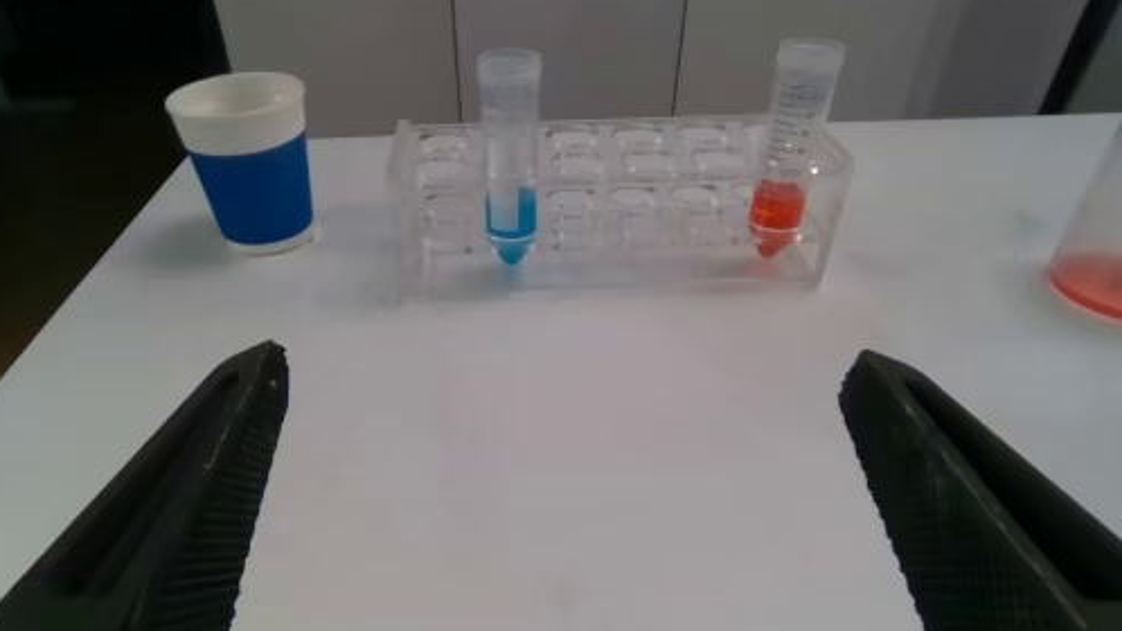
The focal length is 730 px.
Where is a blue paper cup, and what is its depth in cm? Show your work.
Location: (235, 154)
Opposite edges: (232, 75), (245, 253)
Span in pixels = sqrt((245 - 232)**2 + (253 - 75)**2) = 178 px
Real span ~ 10.8 cm
Depth = focal length * real span / span in pixels = 730 * 10.8 / 178 = 44.3 cm
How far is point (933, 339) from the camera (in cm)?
37.3
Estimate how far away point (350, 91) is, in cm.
124.4
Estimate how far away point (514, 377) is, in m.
0.361
